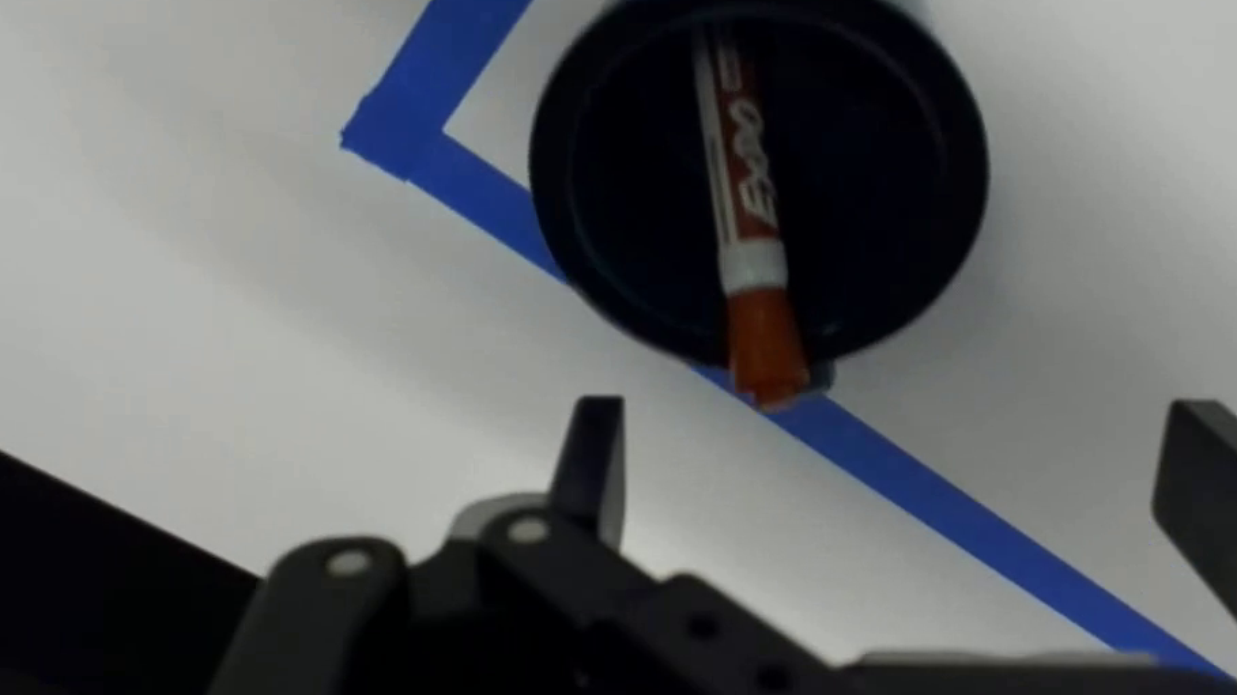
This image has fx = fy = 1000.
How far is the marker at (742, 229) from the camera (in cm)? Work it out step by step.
Real size ≈ 9.3 cm
Opposite edges: (707, 41), (776, 407)
Apparent size = √((776 − 707)² + (407 − 41)²) = 372 px
Depth = focal length × real size / apparent size = 1000 × 9.3 / 372 = 25.0 cm
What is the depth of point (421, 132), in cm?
32.2
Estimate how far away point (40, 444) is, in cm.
42.2
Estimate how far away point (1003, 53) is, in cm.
29.5
